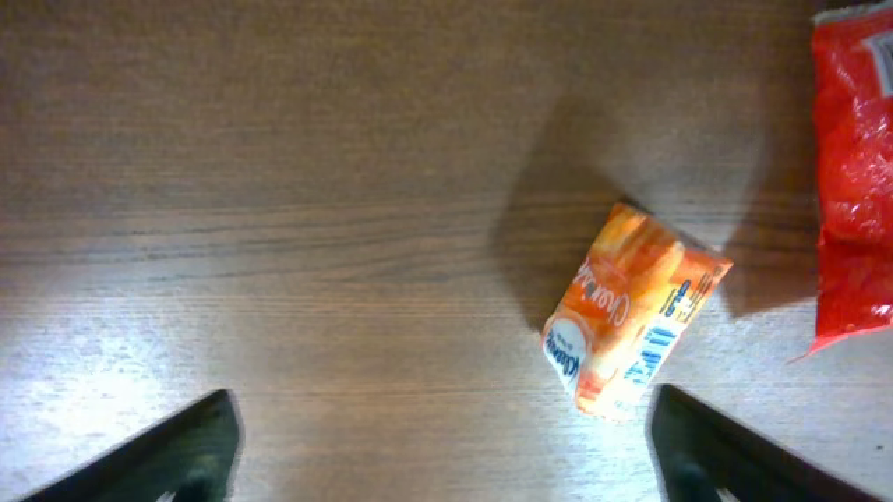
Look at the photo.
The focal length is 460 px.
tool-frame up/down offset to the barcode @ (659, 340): 28mm down
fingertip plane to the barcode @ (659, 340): 61mm
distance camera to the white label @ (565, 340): 192mm
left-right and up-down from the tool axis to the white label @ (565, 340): 51mm right, then 46mm down
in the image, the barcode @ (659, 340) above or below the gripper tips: above
